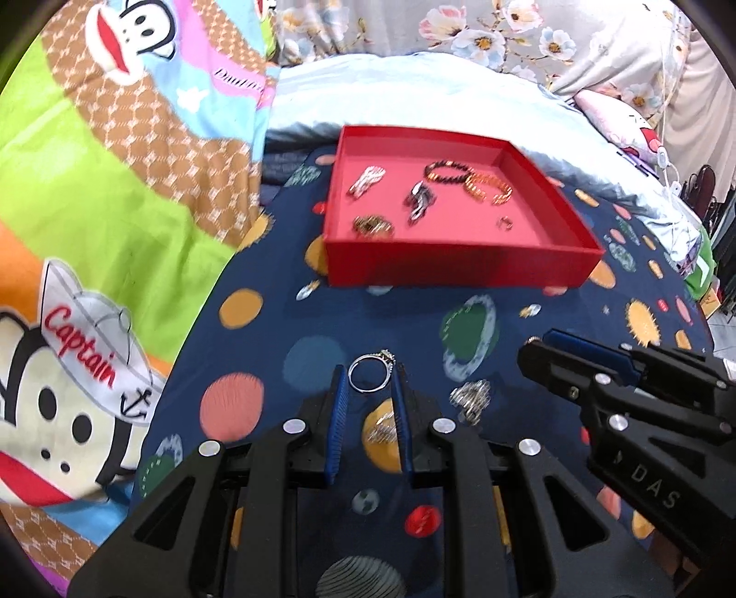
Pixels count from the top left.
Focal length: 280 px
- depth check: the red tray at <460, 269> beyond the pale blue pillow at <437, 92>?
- no
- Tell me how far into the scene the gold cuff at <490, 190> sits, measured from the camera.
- 12.4 in
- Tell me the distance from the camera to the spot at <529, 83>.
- 30.0 in
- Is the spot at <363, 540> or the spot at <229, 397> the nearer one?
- the spot at <363, 540>
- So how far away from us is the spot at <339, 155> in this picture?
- 10.2 in
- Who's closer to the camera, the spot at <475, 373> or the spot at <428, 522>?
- the spot at <428, 522>
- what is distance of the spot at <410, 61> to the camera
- 30.1 in
